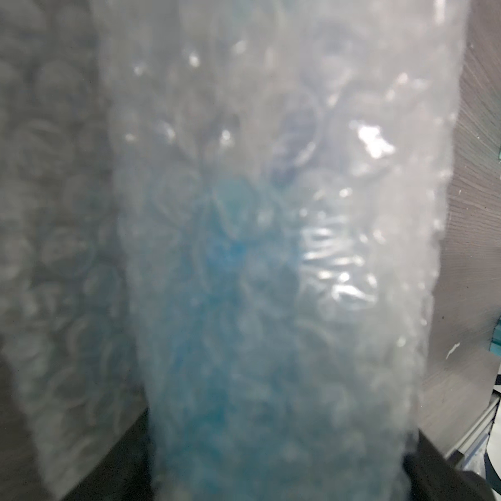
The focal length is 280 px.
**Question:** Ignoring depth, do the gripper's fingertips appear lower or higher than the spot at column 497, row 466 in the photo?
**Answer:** higher

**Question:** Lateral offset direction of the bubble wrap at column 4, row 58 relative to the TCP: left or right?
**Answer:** left

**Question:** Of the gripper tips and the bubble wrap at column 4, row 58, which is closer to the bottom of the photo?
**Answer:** the gripper tips

